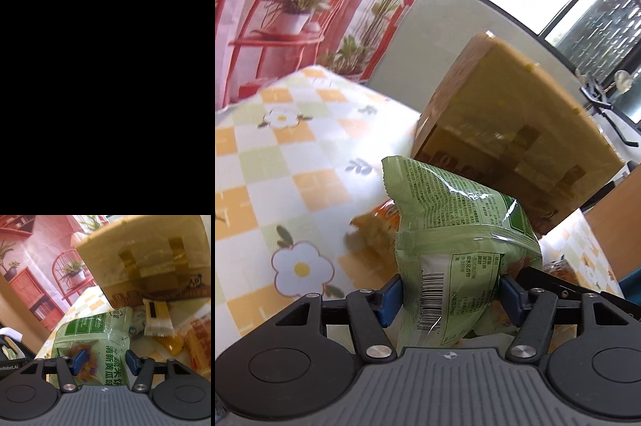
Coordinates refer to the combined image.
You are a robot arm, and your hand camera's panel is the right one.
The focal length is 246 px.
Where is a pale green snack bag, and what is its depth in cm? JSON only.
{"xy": [456, 226], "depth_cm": 12.3}
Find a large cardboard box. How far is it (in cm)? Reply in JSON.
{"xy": [521, 131], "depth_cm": 27.9}
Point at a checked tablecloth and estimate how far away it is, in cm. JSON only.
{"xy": [291, 157], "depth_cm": 20.9}
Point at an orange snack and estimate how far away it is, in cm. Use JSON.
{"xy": [377, 229], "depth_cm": 19.0}
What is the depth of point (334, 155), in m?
0.25
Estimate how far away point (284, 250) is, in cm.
15.5
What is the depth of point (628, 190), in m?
0.67
